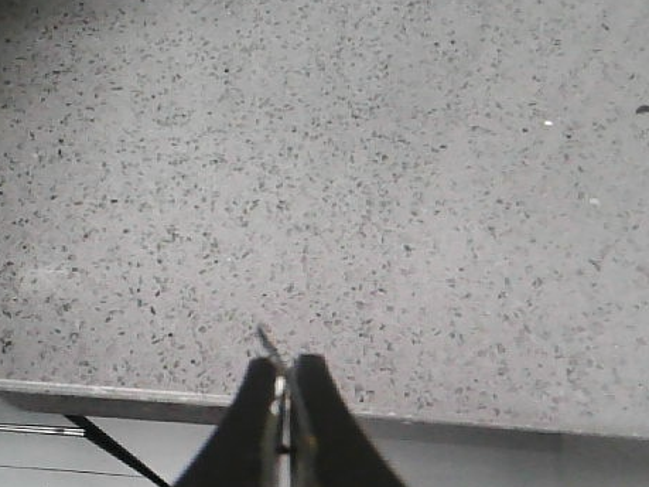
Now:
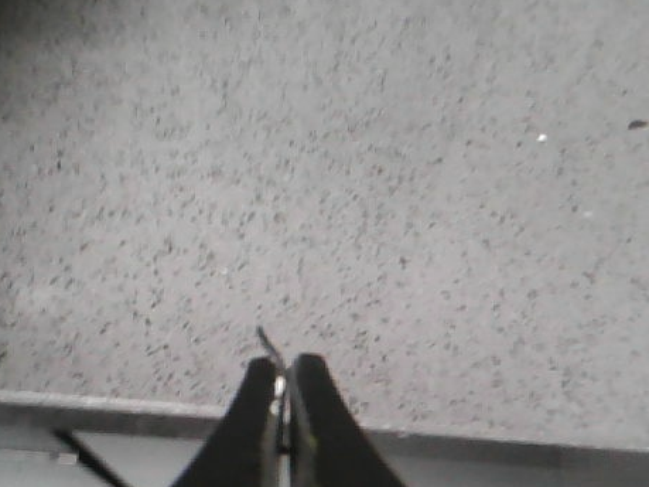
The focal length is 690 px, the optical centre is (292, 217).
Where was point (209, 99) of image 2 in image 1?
[212, 86]
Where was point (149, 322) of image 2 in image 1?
[153, 310]
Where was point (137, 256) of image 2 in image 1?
[141, 245]
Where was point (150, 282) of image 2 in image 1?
[154, 270]
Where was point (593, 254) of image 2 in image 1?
[599, 240]
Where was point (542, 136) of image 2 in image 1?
[548, 121]
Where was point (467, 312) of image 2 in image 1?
[472, 300]
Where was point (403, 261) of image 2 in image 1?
[408, 249]
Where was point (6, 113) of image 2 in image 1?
[6, 101]
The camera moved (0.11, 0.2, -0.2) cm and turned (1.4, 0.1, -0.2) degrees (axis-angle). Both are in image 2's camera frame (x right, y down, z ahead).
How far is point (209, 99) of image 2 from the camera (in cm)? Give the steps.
In image 1: (212, 86)
Lens distortion: small
Corrected for the turn = (212, 86) rotated by (-1.4, -0.1, 0.2) degrees = (212, 103)
Parallax in y = 103 - 99 = 4 px, too small to triangulate
Depth ≈ 30.5 cm
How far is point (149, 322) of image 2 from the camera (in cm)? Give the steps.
In image 1: (153, 310)
Lens distortion: small
Corrected for the turn = (153, 310) rotated by (-1.4, -0.1, 0.2) degrees = (151, 327)
Parallax in y = 327 - 322 = 5 px, too small to triangulate
Depth ≈ 25.5 cm
